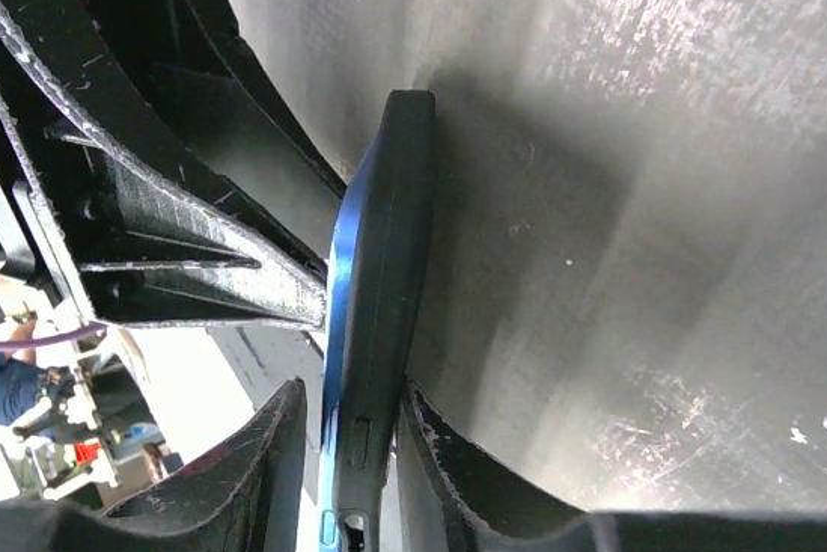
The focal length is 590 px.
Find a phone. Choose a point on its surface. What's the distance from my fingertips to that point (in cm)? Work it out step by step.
Where the fingertips would meet: pixel (351, 391), depth ≈ 14.9 cm
Phone: pixel (344, 323), depth ≈ 12.9 cm
Ahead = object depth − fingertip depth = 12.9 − 14.9 = -2.0 cm
Right of the fingertips ≈ -0.1 cm
Down from the fingertips ≈ -1.7 cm
Straight-line distance = √(ahead² + right² + down²) = √((-2.0)² + (-0.1)² + (-1.7)²) = 2.6 cm
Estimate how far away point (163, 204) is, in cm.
15.7
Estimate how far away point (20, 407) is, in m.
2.698
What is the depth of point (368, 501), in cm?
15.0
